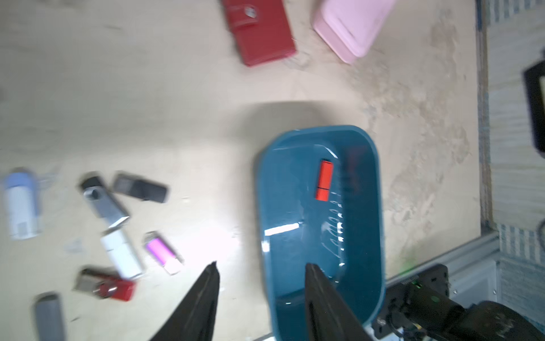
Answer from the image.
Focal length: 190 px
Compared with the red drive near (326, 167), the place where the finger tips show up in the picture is lower.
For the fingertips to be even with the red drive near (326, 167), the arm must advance 7 in.
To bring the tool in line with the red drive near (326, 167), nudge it right.
